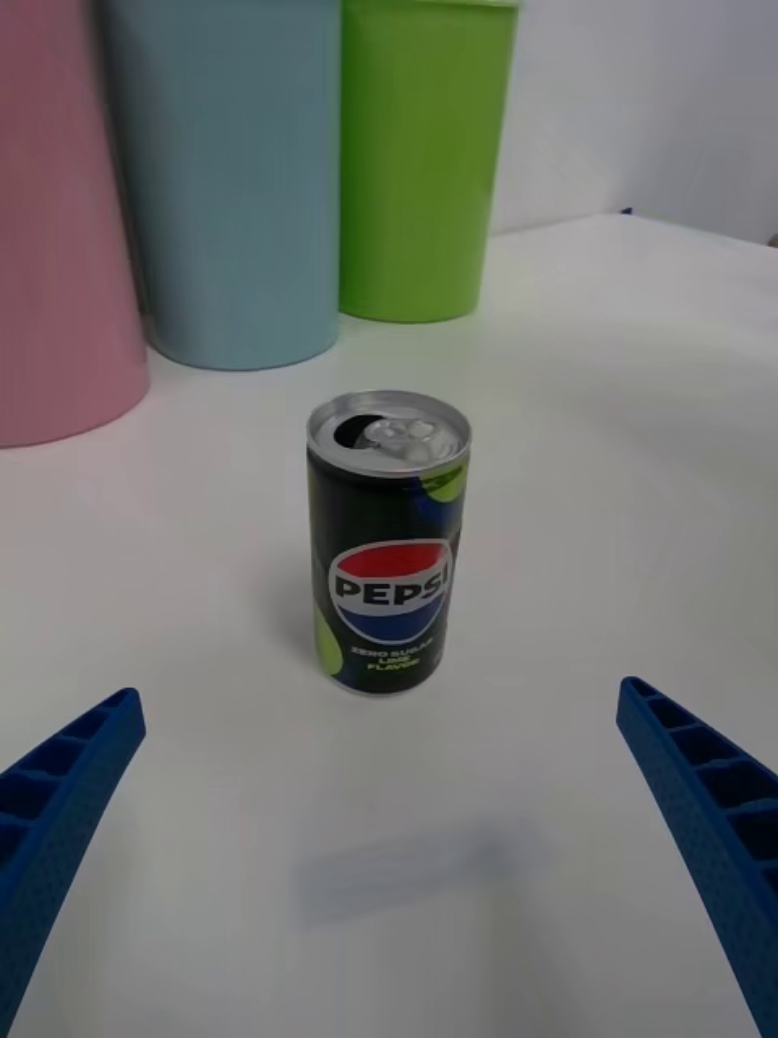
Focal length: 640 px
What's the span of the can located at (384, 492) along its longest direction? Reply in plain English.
11.3 cm end to end.
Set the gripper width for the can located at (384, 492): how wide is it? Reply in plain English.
About 4.9 cm across.
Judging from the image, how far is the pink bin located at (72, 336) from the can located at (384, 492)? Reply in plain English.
Straight line: 26.6 cm.
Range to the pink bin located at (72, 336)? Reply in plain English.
Around 36.0 cm.
